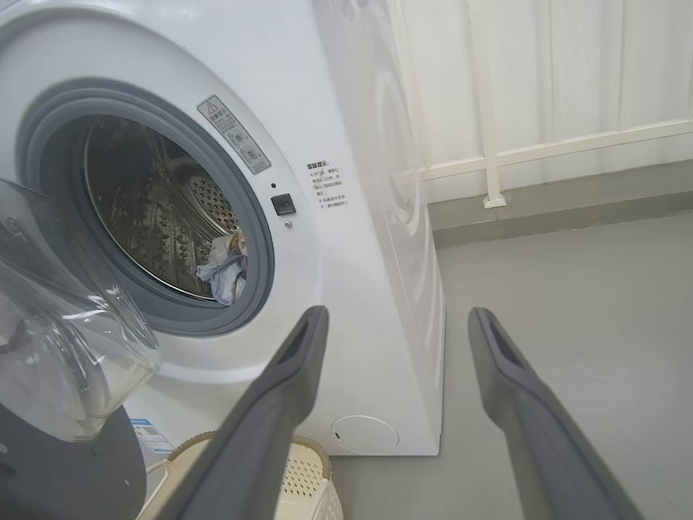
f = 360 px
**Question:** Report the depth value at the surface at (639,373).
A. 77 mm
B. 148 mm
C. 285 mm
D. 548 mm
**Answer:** D

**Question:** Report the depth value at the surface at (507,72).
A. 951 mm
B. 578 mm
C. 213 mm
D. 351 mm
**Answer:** A

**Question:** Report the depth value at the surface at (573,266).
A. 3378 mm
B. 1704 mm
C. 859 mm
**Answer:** C

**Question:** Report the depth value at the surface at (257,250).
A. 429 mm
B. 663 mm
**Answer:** A

